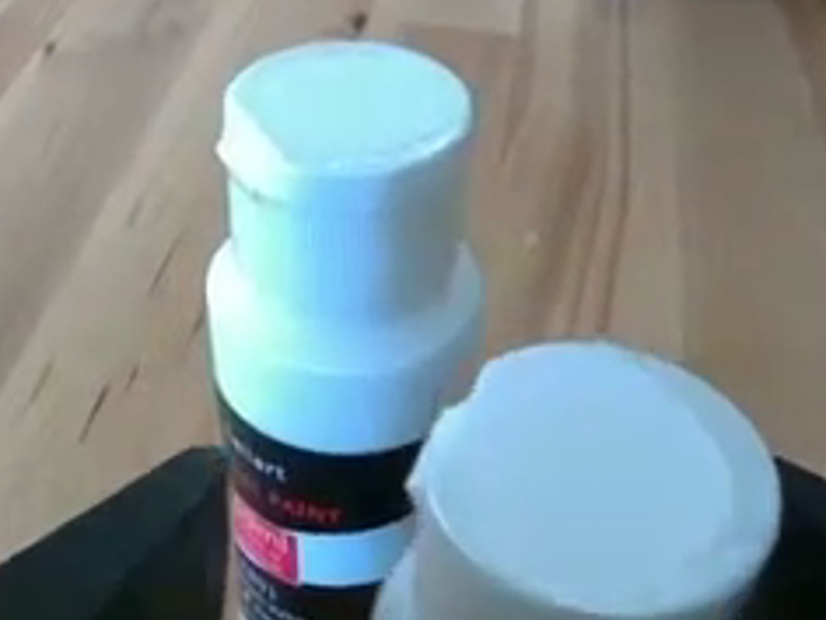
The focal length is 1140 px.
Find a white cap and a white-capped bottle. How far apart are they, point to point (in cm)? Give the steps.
White cap: pixel (348, 127), depth ≈ 11.9 cm
White-capped bottle: pixel (341, 285), depth ≈ 12.2 cm
Difference in the image plane ≈ 1.6 cm
Depth difference = 12.2 - 11.9 = 0.3 cm
Total distance = √(difference in the image plane² + depth difference²) = √(1.6² + 0.3²) = 1.6 cm
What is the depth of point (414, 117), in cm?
12.0
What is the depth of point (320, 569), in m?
0.15
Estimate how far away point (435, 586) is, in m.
0.09
